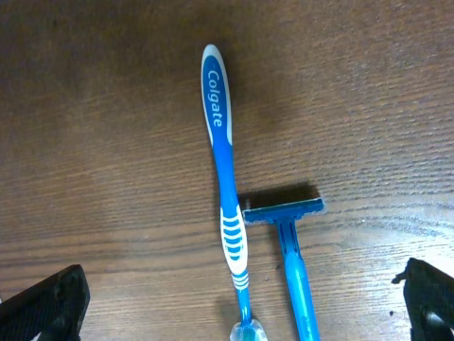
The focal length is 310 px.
What is the two-direction offset between the gripper axis and the blue toothbrush @ (212, 98)?
A) left 1.1 cm, then down 4.1 cm B) left 1.1 cm, then up 4.1 cm
B) left 1.1 cm, then up 4.1 cm
how far till the fingertips are even with the blue toothbrush @ (212, 98)
A) 3.4 cm B) 1.6 cm C) 7.5 cm D) 0.7 cm
C) 7.5 cm
